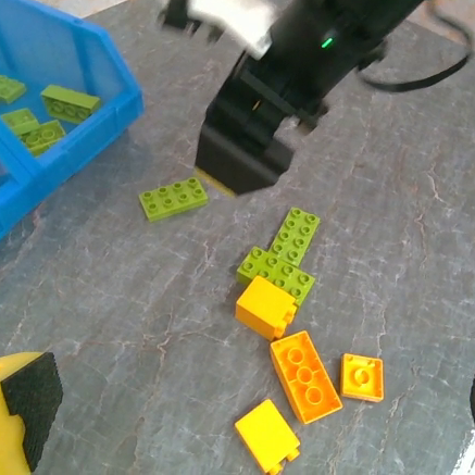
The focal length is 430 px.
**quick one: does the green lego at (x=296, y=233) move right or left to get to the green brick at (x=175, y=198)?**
Left.

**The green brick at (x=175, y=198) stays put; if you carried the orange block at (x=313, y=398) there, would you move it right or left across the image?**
Left.

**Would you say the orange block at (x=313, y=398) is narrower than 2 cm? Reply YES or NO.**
NO.

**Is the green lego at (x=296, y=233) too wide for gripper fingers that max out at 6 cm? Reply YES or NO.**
NO.

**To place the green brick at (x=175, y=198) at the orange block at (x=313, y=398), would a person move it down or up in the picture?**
Down.

